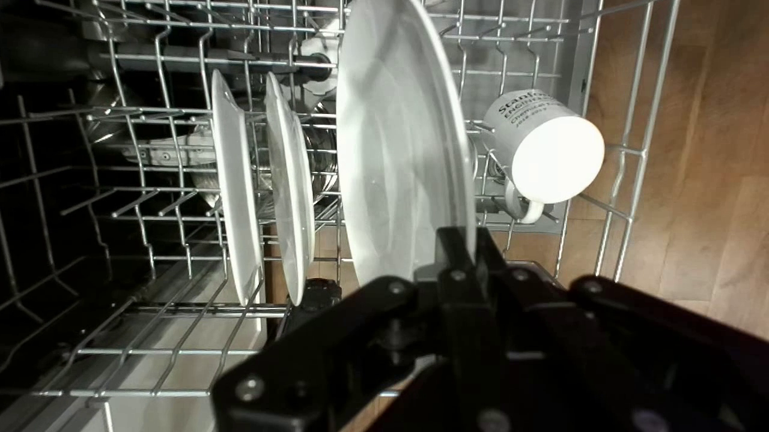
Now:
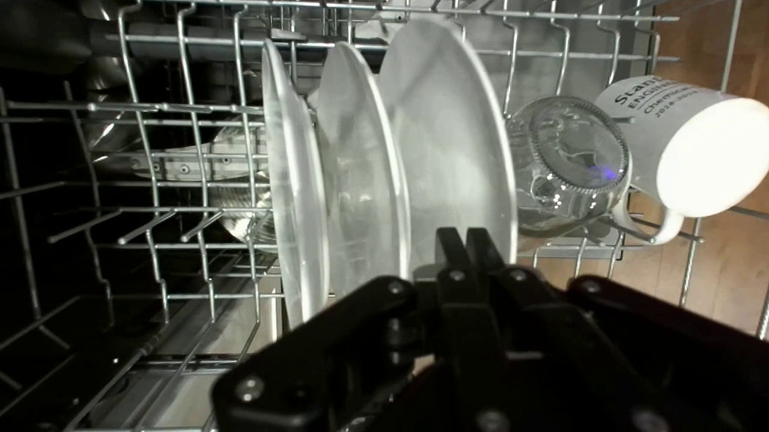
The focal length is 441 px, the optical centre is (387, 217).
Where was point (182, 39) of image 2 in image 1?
[159, 58]
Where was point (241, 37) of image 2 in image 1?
[206, 56]
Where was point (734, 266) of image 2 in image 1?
[680, 244]
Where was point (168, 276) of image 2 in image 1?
[157, 241]
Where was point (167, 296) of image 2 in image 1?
[153, 257]
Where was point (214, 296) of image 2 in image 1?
[190, 258]
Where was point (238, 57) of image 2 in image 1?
[204, 72]
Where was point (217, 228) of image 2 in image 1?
[194, 204]
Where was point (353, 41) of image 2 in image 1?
[296, 57]
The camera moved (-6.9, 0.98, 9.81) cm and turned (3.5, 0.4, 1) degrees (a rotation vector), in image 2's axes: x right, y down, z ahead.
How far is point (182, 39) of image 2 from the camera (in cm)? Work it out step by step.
Same point in image 1: (159, 58)
Lens distortion: small
Corrected for the turn = (159, 58) rotated by (-3.5, -0.4, -1) degrees = (157, 91)
Shift in y = 91 - 39 = 52 px
Pixels from centre = 91 - 217 = -126 px
Depth = (focal length × move down - pixels from centre × move ahead) / shift = (441 × 0.98 - (-126) × 9.81) / 52 = (432.18 - (-1236.06)) / 52 = 1668.24 / 52 = 32.1 cm
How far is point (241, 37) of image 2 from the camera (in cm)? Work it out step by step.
Same point in image 1: (206, 56)
Lens distortion: small
Corrected for the turn = (206, 56) rotated by (-3.5, -0.4, -1) degrees = (204, 89)
Shift in y = 89 - 37 = 52 px
Pixels from centre = 89 - 217 = -128 px
Depth = (focal length × move down - pixels from centre × move ahead) / shift = (441 × 0.98 - (-128) × 9.81) / 52 = (432.18 - (-1255.68)) / 52 = 1687.86 / 52 = 32.5 cm
